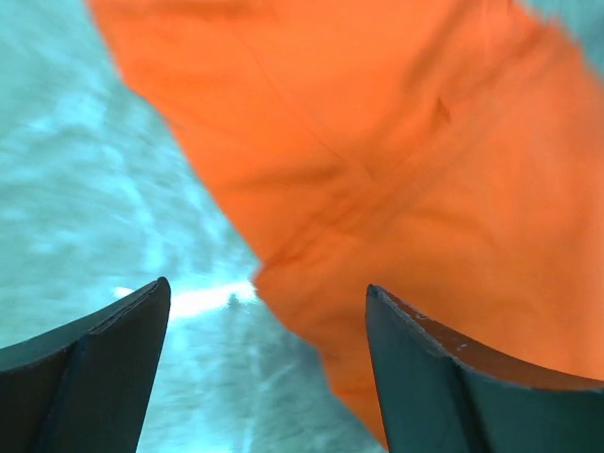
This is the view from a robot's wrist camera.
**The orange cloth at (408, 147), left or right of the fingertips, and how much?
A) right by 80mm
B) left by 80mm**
A

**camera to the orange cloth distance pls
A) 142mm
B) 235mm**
B

